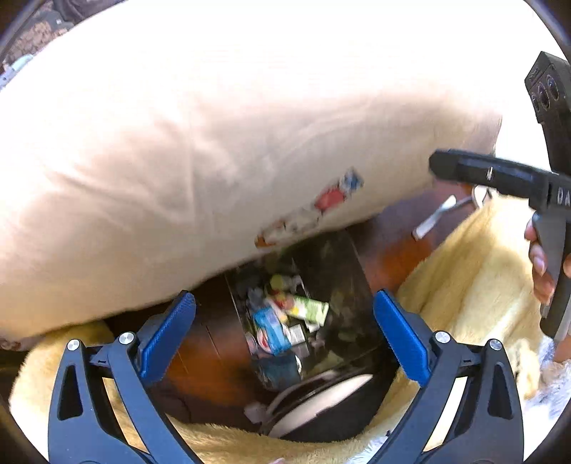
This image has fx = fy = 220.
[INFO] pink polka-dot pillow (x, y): pink polka-dot pillow not found
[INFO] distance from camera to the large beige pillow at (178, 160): 9.1 centimetres
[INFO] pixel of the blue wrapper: (271, 328)
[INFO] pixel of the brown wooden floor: (393, 246)
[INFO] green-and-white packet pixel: (309, 310)
